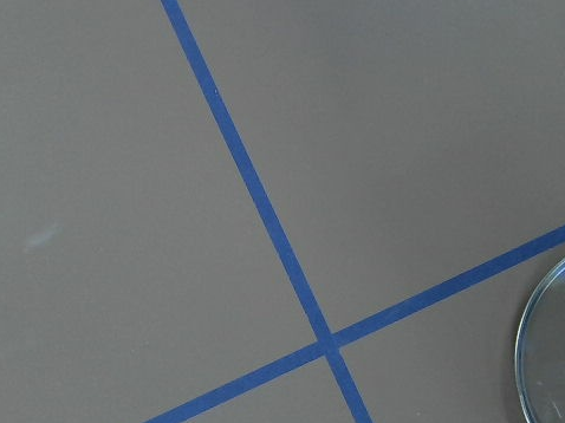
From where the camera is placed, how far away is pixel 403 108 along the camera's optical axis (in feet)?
1.212

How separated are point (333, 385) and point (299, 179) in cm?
13.6

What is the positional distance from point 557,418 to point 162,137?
0.314 m

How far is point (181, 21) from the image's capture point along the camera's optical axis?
0.372m

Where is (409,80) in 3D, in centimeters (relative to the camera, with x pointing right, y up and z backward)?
(8.5, 8.8, -37.1)

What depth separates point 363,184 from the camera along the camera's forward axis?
0.365m

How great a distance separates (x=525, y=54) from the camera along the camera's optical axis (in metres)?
0.373

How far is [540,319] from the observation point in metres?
0.359

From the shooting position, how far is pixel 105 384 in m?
0.352

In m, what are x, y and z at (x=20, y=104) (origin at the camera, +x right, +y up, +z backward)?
(-0.176, 0.072, -0.366)

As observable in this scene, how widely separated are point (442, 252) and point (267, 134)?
5.48 inches

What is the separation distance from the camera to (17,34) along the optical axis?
37.0cm

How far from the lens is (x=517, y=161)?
1.205 ft

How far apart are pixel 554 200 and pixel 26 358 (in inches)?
14.21

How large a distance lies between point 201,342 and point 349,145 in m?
0.162

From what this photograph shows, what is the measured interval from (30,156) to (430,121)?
10.58 inches

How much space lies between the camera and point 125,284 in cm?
35.8

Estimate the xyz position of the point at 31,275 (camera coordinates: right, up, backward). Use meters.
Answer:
(-0.165, -0.042, -0.357)
